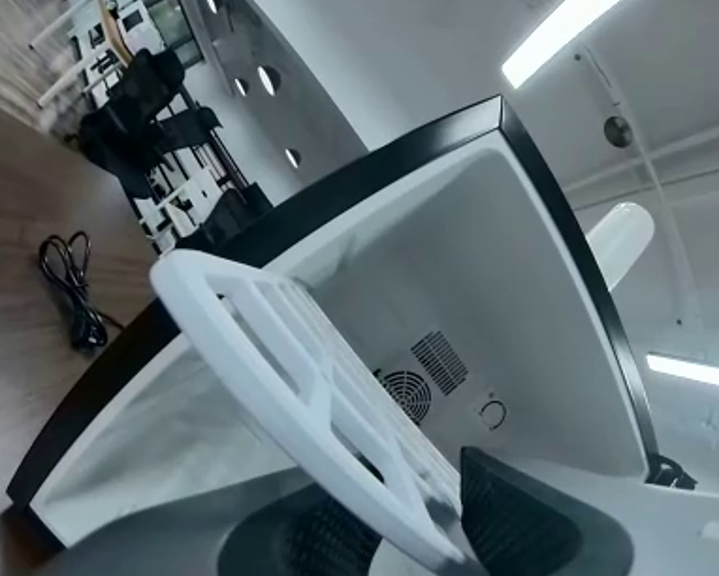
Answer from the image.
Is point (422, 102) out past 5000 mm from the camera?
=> No.
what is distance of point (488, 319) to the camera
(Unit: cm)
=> About 27.8 cm.
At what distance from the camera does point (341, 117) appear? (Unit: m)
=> It's about 2.379 m away.
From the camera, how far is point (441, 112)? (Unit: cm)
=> The camera is 257.9 cm from point (441, 112).
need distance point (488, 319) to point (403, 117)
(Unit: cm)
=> Somewhere around 273.0 cm.
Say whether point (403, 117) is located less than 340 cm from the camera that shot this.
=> Yes.
